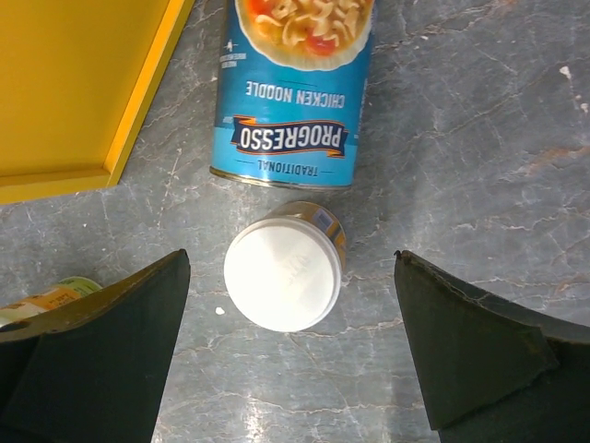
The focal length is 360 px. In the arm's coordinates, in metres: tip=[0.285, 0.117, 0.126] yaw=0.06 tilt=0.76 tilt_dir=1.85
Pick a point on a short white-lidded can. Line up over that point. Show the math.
Short white-lidded can: pixel (283, 268)
Where the gripper would land: (307, 242)
Error right in the image ≈ -0.013 m
Error up in the image ≈ -0.014 m
Image right, in the arm's axes = (cos(yaw), sin(yaw)) = (cos(0.06), sin(0.06)) = (0.998, 0.060)
Image up, in the arm's axes = (-sin(yaw), cos(yaw)) = (-0.060, 0.998)
Move = error right × image right + error up × image up = -0.013 × (0.998, 0.060) + (-0.014) × (-0.060, 0.998) = (-0.012, -0.015) m
Goal = tip + move = (0.285, 0.117) + (-0.012, -0.015) = (0.273, 0.102) m
Length of the move = √((-0.012)² + (-0.015)²) = 0.019 m
Lined up to begin with (within 0.02 m)? 0.019 < 0.02, so yes
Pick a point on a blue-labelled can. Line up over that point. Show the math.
Blue-labelled can: pixel (293, 60)
Where the gripper would land: (307, 242)
Error right in the image ≈ -0.005 m
Error up in the image ≈ 0.088 m
Image right, in the arm's axes = (cos(yaw), sin(yaw)) = (cos(0.06), sin(0.06)) = (0.998, 0.060)
Image up, in the arm's axes = (-sin(yaw), cos(yaw)) = (-0.060, 0.998)
Move = error right × image right + error up × image up = -0.005 × (0.998, 0.060) + 0.088 × (-0.060, 0.998) = (-0.010, 0.088) m
Goal = tip + move = (0.285, 0.117) + (-0.010, 0.088) = (0.275, 0.205) m
Length of the move = √((-0.010)² + 0.088²) = 0.089 m
Lined up to begin with (within 0.02 m)? 0.089 ≥ 0.02, so no
